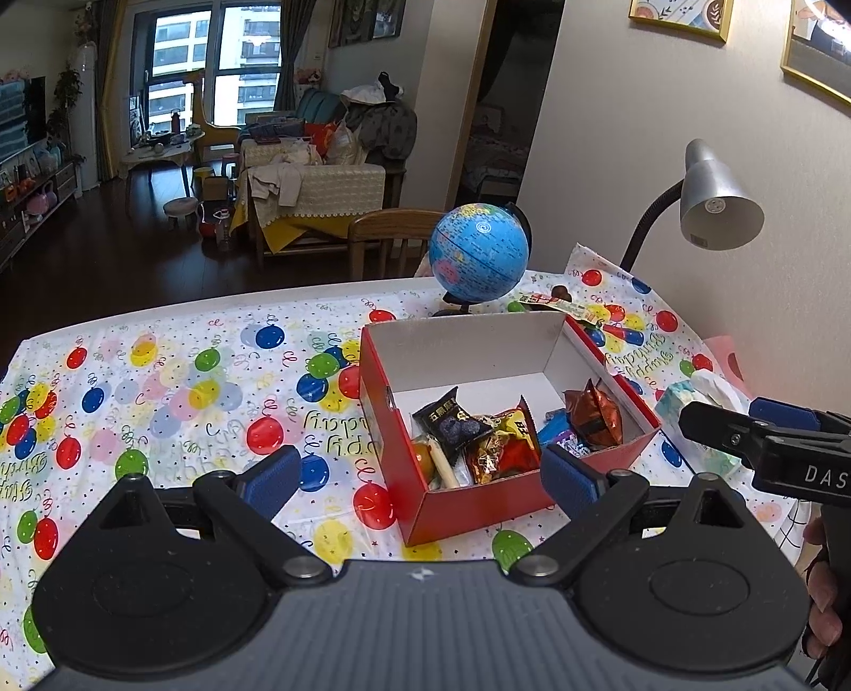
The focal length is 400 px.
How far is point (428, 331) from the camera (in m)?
0.461
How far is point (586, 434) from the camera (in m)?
0.418
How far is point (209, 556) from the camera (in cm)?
5.6
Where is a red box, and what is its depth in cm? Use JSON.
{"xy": [397, 426], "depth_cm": 33.7}
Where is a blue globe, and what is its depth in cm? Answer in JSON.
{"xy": [479, 253], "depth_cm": 48.4}
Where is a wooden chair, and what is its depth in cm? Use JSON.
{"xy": [389, 237], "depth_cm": 95.8}
